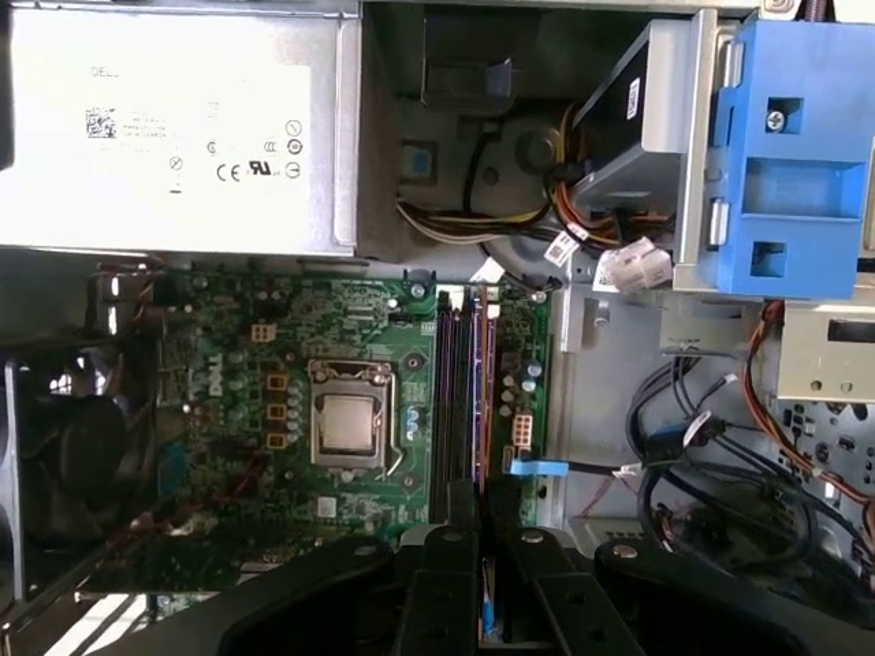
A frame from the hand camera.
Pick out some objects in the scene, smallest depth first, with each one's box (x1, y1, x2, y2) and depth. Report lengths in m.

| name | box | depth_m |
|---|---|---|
| metal optical drive | [0, 3, 395, 260] | 0.177 |
| metal optical drive | [573, 20, 695, 213] | 0.182 |
| white cable connector | [593, 238, 673, 294] | 0.205 |
| black cooling fan | [0, 338, 156, 601] | 0.227 |
| black cable bundle | [626, 357, 874, 573] | 0.300 |
| white cable connector | [612, 462, 644, 478] | 0.317 |
| green motherboard | [85, 272, 550, 593] | 0.332 |

